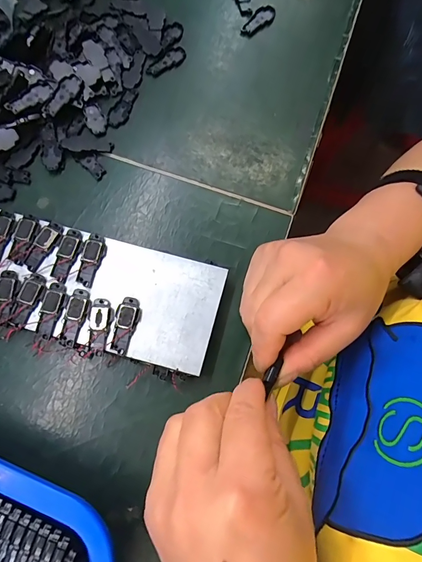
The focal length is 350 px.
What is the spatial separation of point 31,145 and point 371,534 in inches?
14.04

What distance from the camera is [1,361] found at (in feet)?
0.84

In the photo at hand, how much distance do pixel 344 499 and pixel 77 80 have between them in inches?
14.18

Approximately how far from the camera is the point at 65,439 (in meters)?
0.24

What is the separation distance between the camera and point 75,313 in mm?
245

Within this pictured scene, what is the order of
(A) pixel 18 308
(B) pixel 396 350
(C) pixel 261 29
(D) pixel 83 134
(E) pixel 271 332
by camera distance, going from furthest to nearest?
(C) pixel 261 29, (D) pixel 83 134, (A) pixel 18 308, (B) pixel 396 350, (E) pixel 271 332

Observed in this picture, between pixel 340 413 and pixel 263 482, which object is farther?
pixel 340 413

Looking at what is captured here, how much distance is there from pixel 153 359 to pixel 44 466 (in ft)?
0.34

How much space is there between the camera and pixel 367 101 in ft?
2.40

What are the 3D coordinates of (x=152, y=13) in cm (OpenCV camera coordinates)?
(-5.5, -24.9, 33.6)

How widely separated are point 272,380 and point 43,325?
0.16 m

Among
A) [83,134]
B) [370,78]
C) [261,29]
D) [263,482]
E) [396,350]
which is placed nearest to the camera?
[263,482]

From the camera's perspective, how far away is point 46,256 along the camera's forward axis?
0.26 metres

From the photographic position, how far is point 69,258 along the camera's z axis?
25.7cm

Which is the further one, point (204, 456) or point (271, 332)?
point (271, 332)

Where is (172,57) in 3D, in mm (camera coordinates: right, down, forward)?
(-35, -204, 327)

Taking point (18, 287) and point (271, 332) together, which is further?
point (18, 287)

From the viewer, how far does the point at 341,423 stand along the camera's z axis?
0.739ft

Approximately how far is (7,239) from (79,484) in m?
0.18

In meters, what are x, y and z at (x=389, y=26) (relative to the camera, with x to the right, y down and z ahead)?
(0.265, -0.376, 0.521)

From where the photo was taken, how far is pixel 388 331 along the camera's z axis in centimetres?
23.0

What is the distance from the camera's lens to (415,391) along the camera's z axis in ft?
0.65

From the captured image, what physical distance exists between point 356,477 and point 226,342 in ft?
0.40
